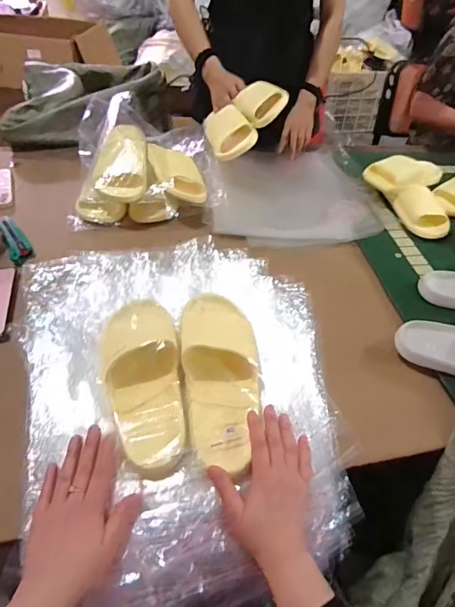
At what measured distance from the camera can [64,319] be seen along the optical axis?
617 millimetres

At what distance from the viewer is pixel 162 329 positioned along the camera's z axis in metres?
0.569

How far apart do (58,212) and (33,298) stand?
0.624 metres

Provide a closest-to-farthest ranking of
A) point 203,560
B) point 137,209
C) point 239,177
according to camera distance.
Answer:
point 203,560, point 137,209, point 239,177

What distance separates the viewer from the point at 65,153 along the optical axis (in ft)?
3.809

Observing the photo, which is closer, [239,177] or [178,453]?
[178,453]

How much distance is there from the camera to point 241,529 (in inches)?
17.89

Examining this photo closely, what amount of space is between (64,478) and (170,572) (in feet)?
0.518

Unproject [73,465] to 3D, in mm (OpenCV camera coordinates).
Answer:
(-175, 188, 492)

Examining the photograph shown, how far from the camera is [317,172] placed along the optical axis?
42.69 inches

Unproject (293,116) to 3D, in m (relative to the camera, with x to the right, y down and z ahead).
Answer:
(0.190, -0.527, 1.146)

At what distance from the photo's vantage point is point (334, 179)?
3.389 feet

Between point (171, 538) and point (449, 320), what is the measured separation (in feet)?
1.880

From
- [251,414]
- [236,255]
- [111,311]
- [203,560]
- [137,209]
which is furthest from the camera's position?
[137,209]

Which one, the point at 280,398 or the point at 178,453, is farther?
the point at 280,398

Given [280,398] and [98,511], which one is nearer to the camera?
[98,511]

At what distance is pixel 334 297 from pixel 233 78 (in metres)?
0.643

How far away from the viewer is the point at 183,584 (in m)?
0.460

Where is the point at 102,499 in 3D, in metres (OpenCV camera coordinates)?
(-0.138, 0.221, 0.478)

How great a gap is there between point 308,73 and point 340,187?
37.8cm

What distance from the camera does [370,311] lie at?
0.750 meters

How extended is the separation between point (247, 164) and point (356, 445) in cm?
82.3

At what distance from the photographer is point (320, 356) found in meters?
0.662
